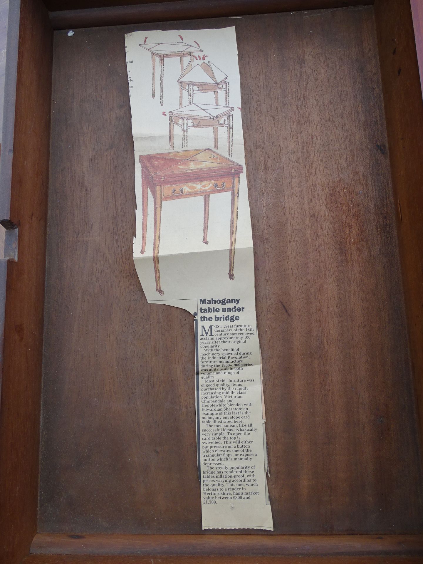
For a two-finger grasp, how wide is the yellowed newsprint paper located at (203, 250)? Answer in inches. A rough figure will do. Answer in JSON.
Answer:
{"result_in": 3}
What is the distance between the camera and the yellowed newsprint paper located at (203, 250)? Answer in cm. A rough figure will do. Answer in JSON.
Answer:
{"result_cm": 40}
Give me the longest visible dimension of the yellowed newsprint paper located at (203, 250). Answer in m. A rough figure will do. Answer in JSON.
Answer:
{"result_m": 0.36}
